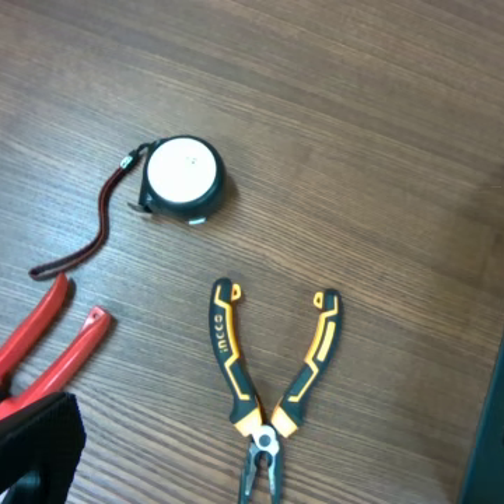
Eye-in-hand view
**Question:** Side of the orange-and-black pliers at (248, 417) with respect to the end effector: left or right?
a. right b. left
**Answer:** b. left

**Question:** Estimate the camera's range to the orange-and-black pliers at (248, 417).
a. 290 mm b. 1288 mm c. 2714 mm d. 611 mm
**Answer:** a. 290 mm

**Question:** In the gripper frame, how far must I translate up or down so I'm aligned with the orange-and-black pliers at (248, 417)?
a. down: 150 mm b. up: 150 mm
**Answer:** a. down: 150 mm

